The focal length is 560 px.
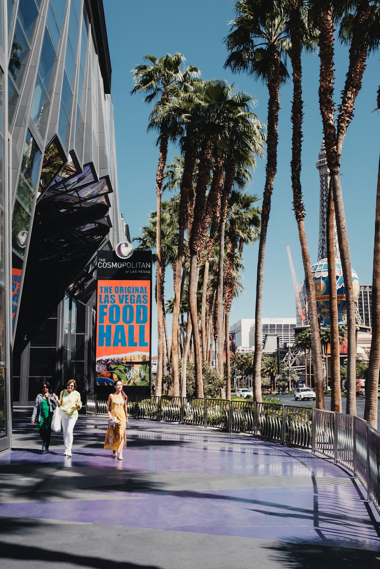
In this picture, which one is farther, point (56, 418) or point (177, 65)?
point (177, 65)

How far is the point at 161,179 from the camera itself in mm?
31062

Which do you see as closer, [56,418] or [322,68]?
[56,418]

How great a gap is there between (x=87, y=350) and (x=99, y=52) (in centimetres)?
2183

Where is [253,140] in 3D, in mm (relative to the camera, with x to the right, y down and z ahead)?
(3118, -7107, 27422)

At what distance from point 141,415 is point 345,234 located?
15436 millimetres

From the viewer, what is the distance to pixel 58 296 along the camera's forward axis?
33.8 meters

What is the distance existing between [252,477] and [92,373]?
3524cm

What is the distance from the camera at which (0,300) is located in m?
13.1

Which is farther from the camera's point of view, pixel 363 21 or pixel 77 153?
pixel 77 153

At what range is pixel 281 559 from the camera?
5.25 meters

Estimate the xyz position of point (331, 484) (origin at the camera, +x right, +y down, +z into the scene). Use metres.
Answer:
(2.41, 3.40, 9.46)

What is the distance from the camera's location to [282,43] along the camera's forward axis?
2191 centimetres

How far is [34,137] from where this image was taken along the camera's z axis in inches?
617

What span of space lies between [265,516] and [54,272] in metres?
27.8

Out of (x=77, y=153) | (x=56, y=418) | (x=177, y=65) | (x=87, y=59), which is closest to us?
(x=56, y=418)

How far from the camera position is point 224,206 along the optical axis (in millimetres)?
31250

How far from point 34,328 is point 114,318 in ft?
30.3

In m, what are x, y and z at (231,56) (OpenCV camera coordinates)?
(1.57, -8.64, 21.03)

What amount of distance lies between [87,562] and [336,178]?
1349cm

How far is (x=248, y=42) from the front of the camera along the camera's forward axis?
2091 cm

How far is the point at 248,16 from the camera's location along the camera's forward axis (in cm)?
2014

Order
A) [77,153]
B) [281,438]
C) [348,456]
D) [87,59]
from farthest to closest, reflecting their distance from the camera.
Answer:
[87,59] → [77,153] → [281,438] → [348,456]
